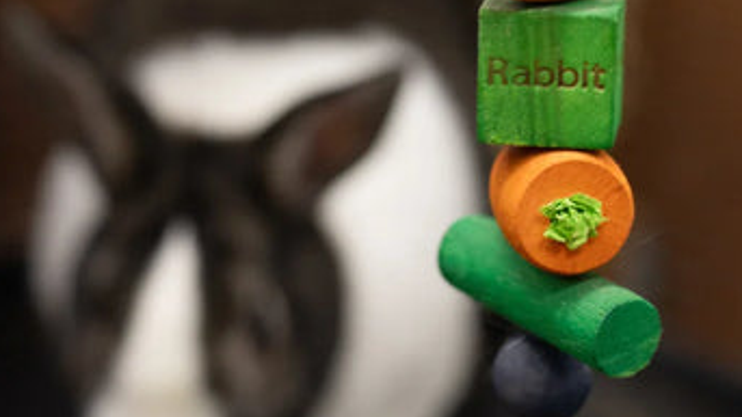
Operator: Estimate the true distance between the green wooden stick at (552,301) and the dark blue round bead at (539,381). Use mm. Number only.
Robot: 21
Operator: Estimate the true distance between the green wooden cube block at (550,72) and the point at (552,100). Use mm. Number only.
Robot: 6
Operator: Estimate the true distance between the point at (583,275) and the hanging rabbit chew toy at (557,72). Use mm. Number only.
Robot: 48
